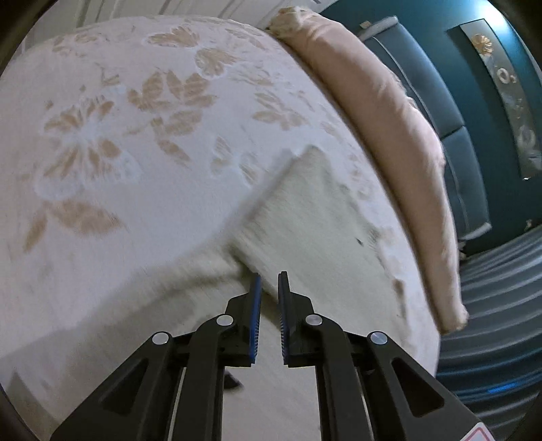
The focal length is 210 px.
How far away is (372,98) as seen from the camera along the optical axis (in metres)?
0.442

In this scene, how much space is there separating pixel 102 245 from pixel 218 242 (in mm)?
91

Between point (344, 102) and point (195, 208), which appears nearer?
point (195, 208)

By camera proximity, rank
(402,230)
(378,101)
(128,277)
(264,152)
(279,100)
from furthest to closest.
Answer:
1. (402,230)
2. (378,101)
3. (279,100)
4. (264,152)
5. (128,277)

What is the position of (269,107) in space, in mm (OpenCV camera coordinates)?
(-3, -172, 266)

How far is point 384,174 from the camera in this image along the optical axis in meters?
0.559

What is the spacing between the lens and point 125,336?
3.78 inches

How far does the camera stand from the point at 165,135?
0.498 feet

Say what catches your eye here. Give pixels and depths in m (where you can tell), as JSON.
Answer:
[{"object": "dark blue headboard", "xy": [450, 112]}, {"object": "teal wall", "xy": [423, 20]}, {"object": "sweater", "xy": [305, 217]}, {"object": "pink duvet roll", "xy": [382, 112], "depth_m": 0.452}, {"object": "bed cover", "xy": [101, 135]}]

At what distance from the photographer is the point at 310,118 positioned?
342 mm

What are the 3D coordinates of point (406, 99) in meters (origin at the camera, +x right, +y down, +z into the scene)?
(0.416, -0.391, 0.454)

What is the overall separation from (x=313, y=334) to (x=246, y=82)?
31.1 cm

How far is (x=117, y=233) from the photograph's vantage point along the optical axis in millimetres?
112

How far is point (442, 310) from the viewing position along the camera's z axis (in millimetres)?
720

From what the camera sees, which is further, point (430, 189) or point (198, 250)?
point (430, 189)

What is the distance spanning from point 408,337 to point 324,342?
0.553m

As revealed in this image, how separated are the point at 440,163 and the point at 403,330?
908 mm

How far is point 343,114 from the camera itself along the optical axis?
0.499 m
